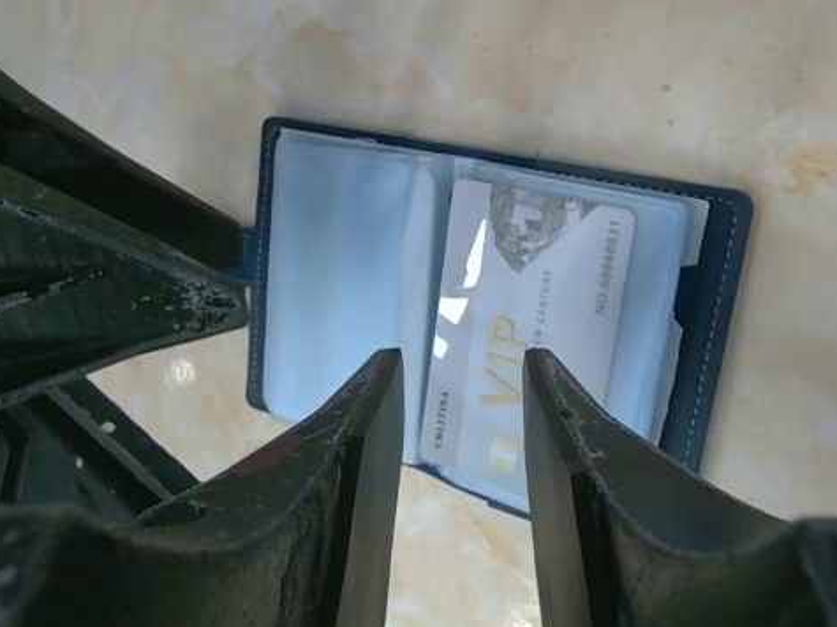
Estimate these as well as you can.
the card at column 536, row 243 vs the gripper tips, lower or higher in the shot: higher
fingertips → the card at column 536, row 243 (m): 0.07
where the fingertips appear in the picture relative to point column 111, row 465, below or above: above
